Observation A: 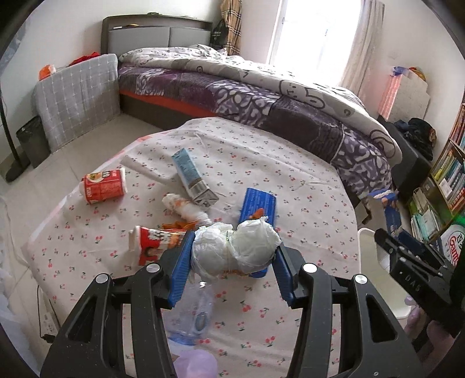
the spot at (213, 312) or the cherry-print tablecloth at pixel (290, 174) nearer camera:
The spot at (213, 312).
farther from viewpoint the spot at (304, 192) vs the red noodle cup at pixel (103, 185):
The spot at (304, 192).
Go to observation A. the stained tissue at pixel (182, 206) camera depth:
0.284 m.
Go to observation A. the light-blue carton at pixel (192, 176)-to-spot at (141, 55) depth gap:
0.695 m.
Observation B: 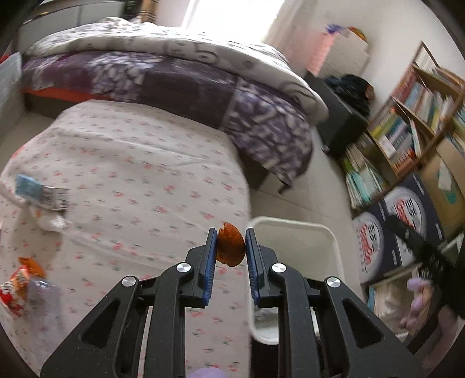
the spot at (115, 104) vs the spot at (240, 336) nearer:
The spot at (240, 336).
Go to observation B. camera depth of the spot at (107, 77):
0.378 m.
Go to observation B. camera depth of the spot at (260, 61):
0.463 m.
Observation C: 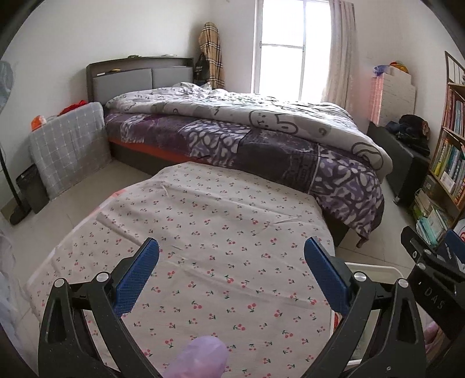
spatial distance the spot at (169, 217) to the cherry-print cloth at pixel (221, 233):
0.133 m.
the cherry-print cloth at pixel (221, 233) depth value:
0.379 m.
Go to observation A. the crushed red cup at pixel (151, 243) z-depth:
0.194 m.
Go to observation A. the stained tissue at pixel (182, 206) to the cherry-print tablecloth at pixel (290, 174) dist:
0.270 m.
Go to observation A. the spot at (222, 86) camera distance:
0.652 m.
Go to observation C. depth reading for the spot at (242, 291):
0.271 m.
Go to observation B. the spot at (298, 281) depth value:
0.065 m.
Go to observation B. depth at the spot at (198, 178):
0.320 m.
